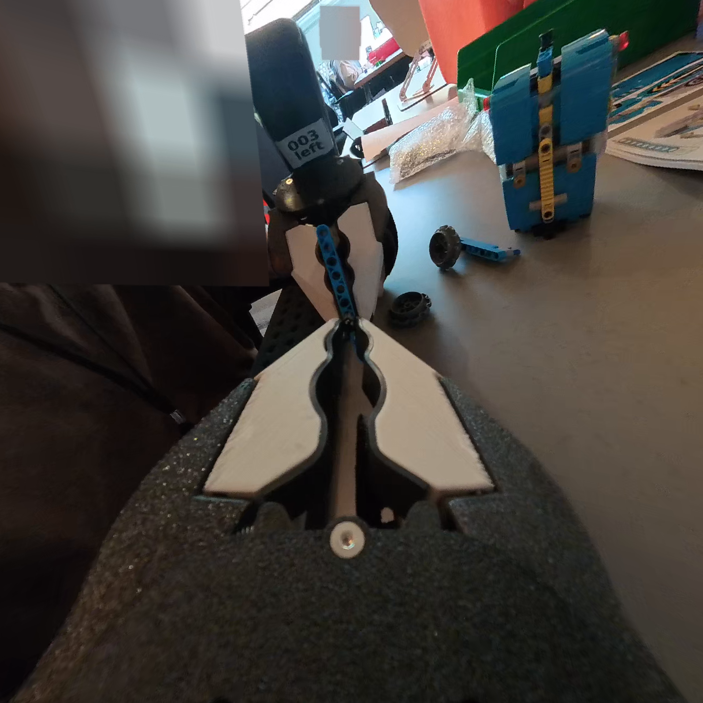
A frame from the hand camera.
Prompt: Of the spot at pixel (222,444) and the spot at pixel (538,261), which is a longer way from the camera?
Response: The spot at pixel (538,261).

Prompt: Depth comparison between the spot at pixel (547,439) and the spot at pixel (8,458): which is farther?
Response: The spot at pixel (8,458).

Prompt: From the camera, how far is the spot at pixel (118,309)?
Response: 289 mm.

Prompt: Which of the two, the spot at pixel (499,128) or the spot at pixel (506,59), is further from the camera?
Response: The spot at pixel (506,59).

Prompt: I'd like to know the distance between the spot at pixel (222,444) and the spot at pixel (538,261).
Response: 271 mm.

